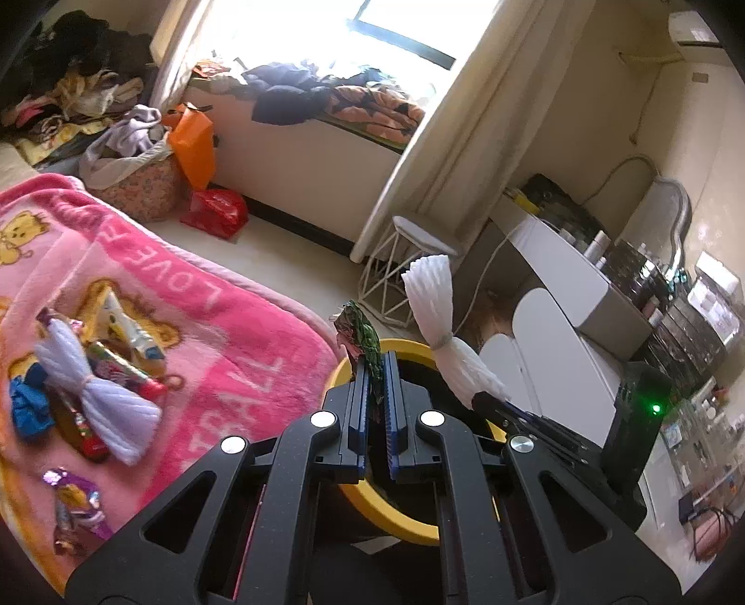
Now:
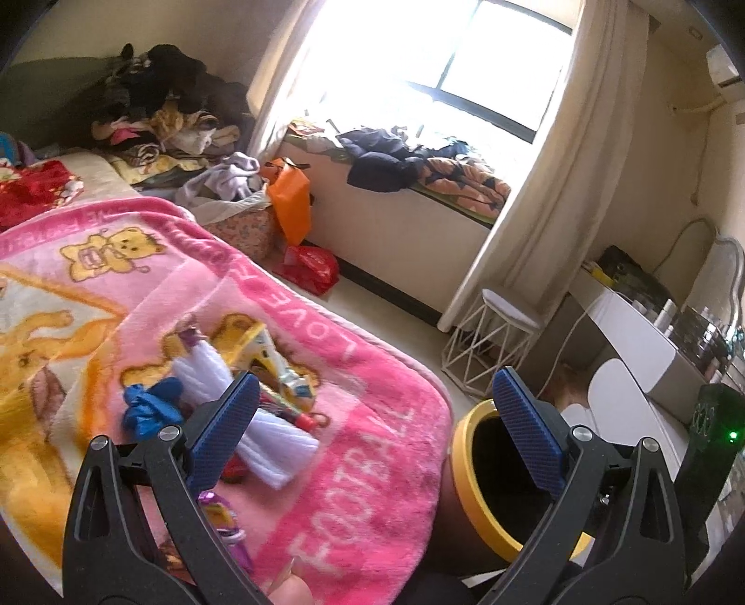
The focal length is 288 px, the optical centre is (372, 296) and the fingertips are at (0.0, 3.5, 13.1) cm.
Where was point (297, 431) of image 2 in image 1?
[139, 401]
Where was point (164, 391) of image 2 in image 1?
[33, 379]
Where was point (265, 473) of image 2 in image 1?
[116, 449]
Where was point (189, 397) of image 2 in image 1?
[51, 380]
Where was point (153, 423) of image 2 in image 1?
[26, 412]
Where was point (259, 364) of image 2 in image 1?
[112, 330]
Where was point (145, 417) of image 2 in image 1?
[20, 408]
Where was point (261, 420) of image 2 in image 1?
[108, 392]
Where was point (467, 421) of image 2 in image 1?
[338, 371]
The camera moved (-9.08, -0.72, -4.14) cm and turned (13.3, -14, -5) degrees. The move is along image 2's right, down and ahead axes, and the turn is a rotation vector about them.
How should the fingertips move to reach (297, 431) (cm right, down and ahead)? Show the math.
Same point in image 1: (139, 401)
Lens distortion: too large to triangulate
Depth ≈ 22.6 cm
Right of the camera ≈ -6.6 cm
Down from the camera ≈ 11.8 cm
Offset = (right, down, depth) − fingertips = (-6.6, 11.8, 22.6) − (0.0, 3.5, 13.1) = (-6.6, 8.3, 9.5) cm
Would closing now pinch that exact spot? no
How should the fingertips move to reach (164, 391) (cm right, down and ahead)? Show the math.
Same point in image 1: (33, 379)
Lens distortion: too large to triangulate
Depth ≈ 19.4 cm
Right of the camera ≈ -18.3 cm
Down from the camera ≈ 8.4 cm
Offset = (right, down, depth) − fingertips = (-18.3, 8.4, 19.4) − (0.0, 3.5, 13.1) = (-18.3, 4.9, 6.3) cm
Would closing now pinch that exact spot? no
